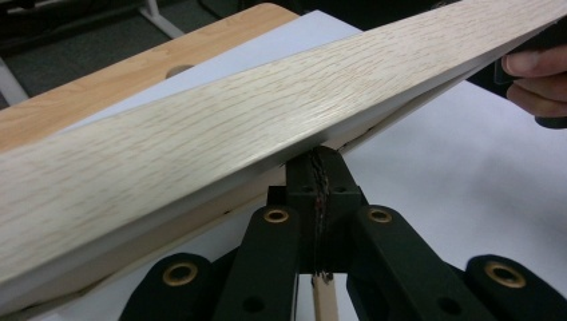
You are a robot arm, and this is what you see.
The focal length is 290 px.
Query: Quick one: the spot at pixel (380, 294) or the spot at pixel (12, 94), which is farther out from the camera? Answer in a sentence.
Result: The spot at pixel (12, 94), it's more distant.
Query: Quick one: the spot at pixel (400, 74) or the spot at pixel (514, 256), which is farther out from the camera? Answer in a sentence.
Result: The spot at pixel (514, 256), it's more distant.
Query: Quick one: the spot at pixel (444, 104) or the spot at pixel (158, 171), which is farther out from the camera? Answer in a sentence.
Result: The spot at pixel (444, 104), it's more distant.
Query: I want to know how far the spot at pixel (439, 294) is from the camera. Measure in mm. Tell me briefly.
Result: 50 mm, roughly.
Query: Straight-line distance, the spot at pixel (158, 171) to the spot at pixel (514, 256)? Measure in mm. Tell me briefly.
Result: Approximately 294 mm.
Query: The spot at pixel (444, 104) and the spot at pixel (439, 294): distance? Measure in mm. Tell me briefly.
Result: roughly 367 mm
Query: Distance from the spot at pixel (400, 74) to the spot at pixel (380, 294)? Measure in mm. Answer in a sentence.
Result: That's roughly 77 mm.
